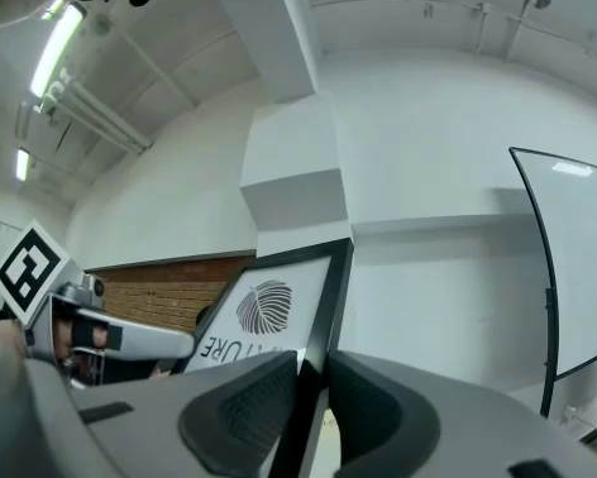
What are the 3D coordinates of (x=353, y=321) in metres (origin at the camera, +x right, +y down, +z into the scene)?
(0.187, 0.285, 0.600)

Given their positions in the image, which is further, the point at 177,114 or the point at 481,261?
the point at 177,114

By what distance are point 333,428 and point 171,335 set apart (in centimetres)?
56.7

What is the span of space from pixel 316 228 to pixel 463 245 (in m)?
0.687

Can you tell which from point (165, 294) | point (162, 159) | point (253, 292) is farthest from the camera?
point (162, 159)

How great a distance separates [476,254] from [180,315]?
5.595 ft

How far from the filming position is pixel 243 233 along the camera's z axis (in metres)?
0.956

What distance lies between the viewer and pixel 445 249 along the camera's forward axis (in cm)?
72.2

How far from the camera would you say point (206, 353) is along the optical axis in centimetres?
14.7

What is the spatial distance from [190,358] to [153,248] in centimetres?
137.6

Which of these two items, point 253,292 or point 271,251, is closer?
point 253,292

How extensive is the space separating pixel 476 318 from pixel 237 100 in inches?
85.74

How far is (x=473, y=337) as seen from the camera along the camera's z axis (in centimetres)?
55.6

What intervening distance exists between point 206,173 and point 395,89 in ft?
4.287

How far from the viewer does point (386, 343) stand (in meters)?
0.686

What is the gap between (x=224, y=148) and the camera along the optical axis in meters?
1.246

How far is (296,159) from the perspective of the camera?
71.6 cm

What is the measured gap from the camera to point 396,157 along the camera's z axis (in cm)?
78.6

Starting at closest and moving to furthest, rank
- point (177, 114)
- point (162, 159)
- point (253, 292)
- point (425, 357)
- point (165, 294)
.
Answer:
1. point (253, 292)
2. point (425, 357)
3. point (165, 294)
4. point (162, 159)
5. point (177, 114)

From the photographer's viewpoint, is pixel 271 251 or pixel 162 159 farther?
pixel 162 159

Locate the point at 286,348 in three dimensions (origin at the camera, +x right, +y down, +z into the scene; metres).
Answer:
(-0.010, 0.078, 0.123)

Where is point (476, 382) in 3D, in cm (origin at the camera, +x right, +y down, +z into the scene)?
(75.6, 60.3, 47.8)

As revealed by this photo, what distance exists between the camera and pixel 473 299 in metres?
0.609
